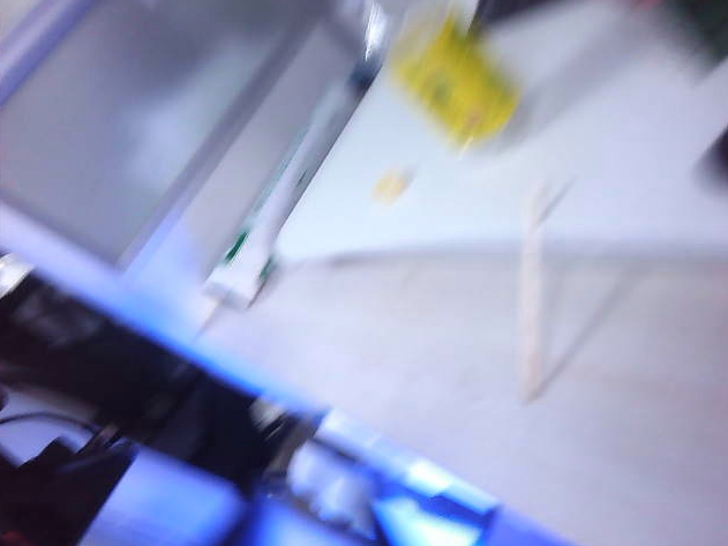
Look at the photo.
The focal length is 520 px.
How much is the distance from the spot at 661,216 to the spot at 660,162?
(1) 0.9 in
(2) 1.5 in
2
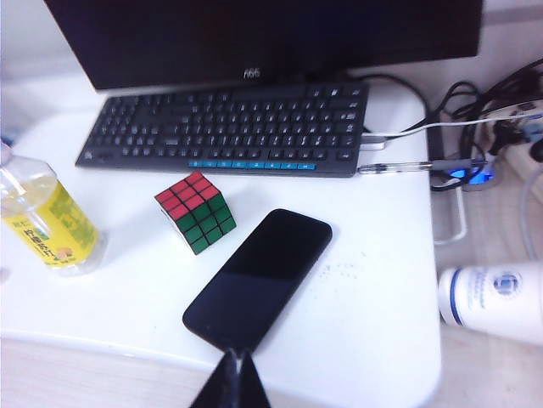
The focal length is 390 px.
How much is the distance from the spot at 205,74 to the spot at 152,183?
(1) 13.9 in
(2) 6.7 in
2
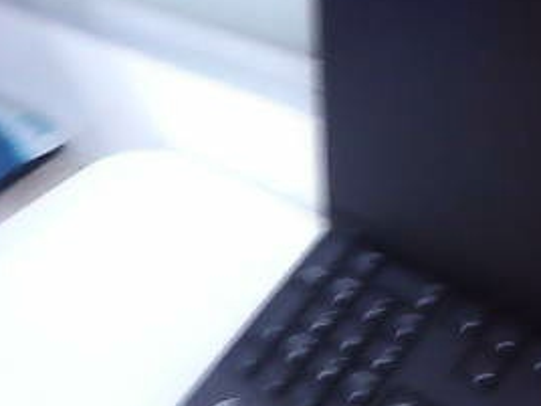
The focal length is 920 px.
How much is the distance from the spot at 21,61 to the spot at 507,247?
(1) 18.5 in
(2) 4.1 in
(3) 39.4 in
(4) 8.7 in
1
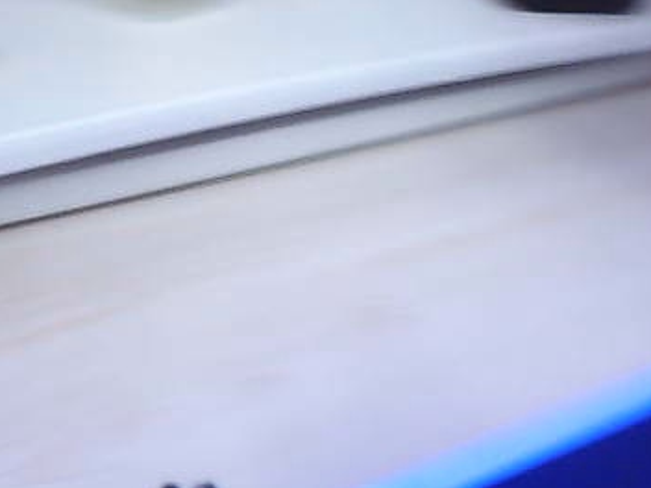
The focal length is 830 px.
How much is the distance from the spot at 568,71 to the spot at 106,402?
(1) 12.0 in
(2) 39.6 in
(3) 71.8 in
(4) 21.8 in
1
